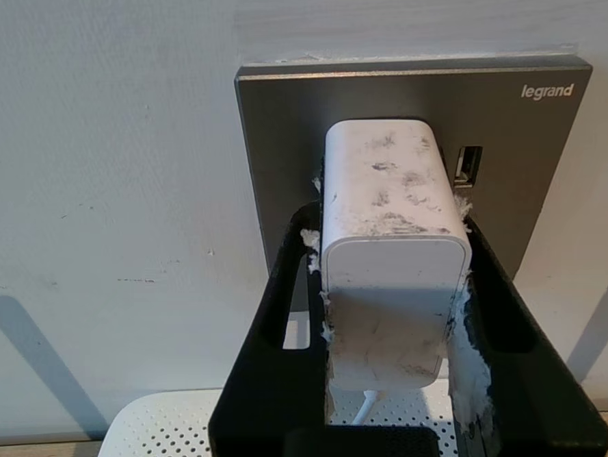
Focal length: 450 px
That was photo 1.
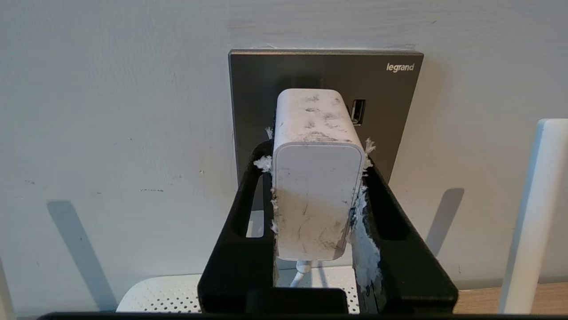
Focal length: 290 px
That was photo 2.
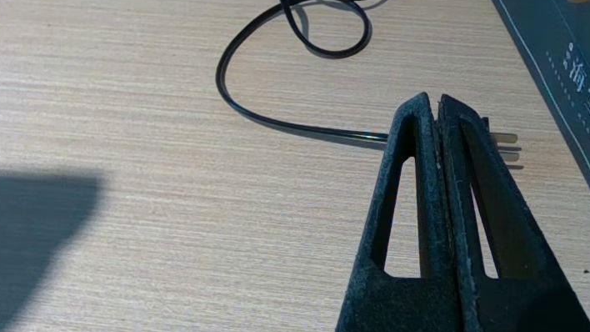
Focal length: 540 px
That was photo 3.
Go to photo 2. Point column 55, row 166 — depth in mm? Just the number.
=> 147
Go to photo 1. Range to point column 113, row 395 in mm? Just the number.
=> 214
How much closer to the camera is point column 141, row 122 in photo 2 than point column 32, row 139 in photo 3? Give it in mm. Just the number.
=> 173
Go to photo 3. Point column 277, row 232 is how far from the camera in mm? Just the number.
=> 251
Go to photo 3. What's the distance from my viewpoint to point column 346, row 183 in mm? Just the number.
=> 265
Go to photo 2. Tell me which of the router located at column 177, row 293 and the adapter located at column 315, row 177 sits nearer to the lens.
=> adapter
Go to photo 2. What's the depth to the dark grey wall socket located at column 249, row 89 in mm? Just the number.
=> 123
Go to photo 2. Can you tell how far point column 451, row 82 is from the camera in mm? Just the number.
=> 136
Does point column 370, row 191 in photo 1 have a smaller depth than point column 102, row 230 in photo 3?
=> Yep
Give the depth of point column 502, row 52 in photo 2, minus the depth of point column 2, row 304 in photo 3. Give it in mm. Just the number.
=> -117
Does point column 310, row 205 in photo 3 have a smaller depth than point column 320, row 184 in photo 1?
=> Nope
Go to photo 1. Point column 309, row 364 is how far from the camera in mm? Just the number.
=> 78
